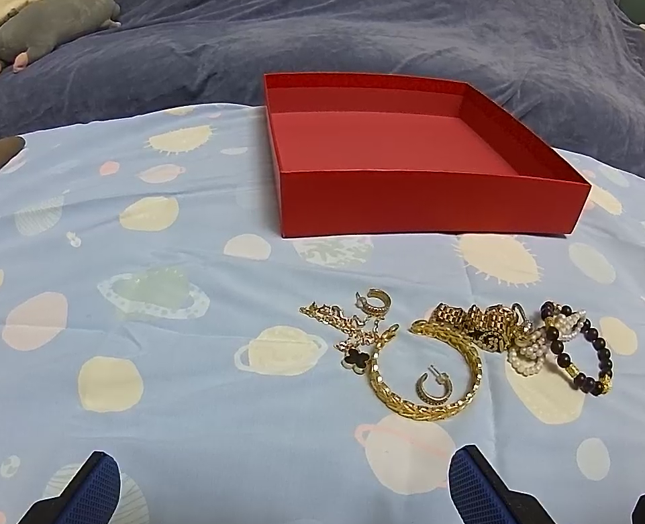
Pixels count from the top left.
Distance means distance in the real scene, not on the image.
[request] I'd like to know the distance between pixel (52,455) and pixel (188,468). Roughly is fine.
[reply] approximately 68 mm
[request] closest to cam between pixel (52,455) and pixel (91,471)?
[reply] pixel (91,471)
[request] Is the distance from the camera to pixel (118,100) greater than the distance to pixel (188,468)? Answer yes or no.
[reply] yes
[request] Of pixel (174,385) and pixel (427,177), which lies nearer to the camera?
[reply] pixel (174,385)
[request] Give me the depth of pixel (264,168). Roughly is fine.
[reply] approximately 345 mm
